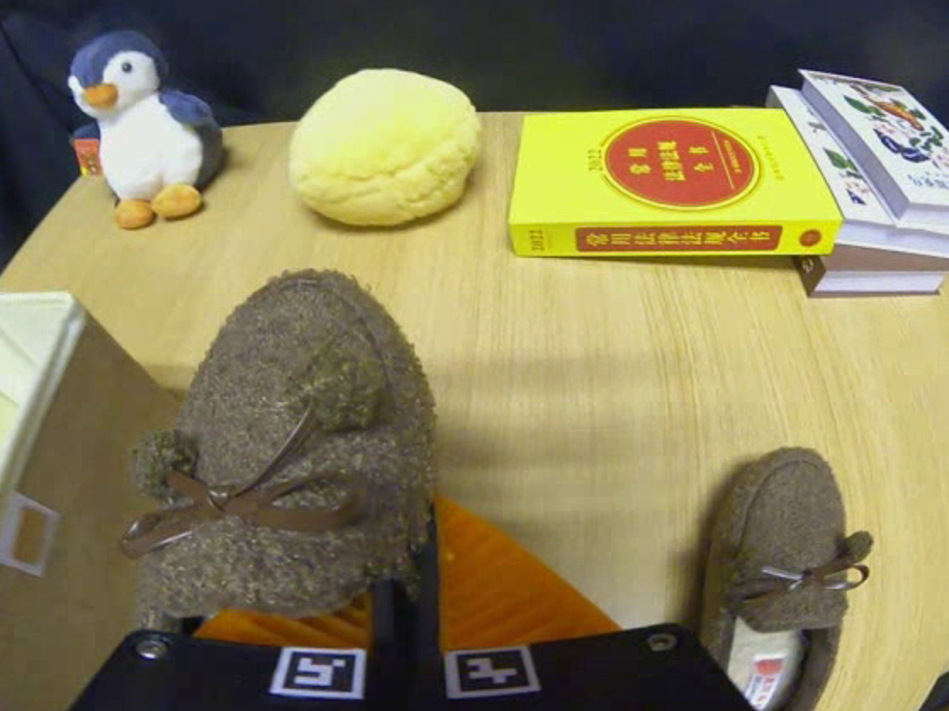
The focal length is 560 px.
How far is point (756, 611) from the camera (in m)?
0.17
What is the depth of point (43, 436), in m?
0.19
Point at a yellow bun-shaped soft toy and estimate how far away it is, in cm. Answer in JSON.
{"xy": [382, 148], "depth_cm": 42.0}
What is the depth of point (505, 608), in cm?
8.6
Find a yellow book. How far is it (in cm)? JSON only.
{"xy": [645, 182], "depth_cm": 40.0}
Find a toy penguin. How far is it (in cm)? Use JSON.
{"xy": [157, 123], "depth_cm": 49.6}
